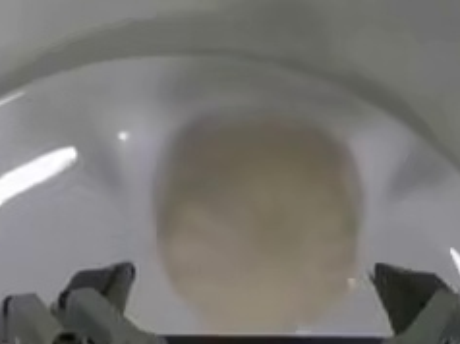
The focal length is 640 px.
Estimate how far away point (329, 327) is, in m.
0.272
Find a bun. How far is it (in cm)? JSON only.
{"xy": [256, 221], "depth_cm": 26.6}
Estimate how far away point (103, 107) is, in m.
0.258
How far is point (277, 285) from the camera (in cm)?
27.0
